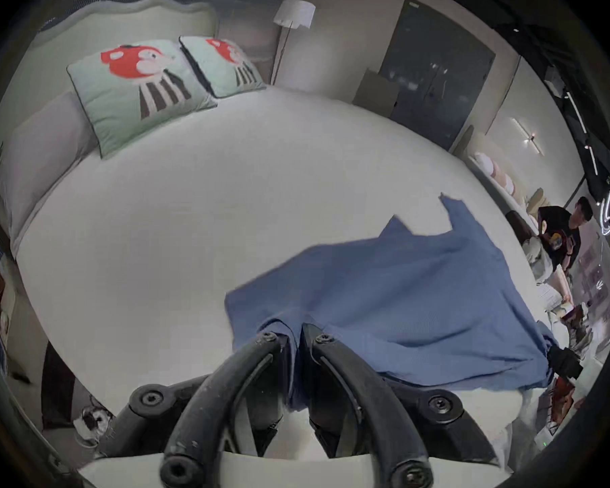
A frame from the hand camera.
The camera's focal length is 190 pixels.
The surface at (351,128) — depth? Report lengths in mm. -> About 570 millimeters from the camera.
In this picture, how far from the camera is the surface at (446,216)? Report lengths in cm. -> Close to 36.2 centimeters.
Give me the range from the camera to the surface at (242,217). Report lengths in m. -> Around 0.225 meters.
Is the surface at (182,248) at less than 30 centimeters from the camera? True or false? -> True
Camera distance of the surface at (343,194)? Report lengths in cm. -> It's about 30.1 centimeters away.
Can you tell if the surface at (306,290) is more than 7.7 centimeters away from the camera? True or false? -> True
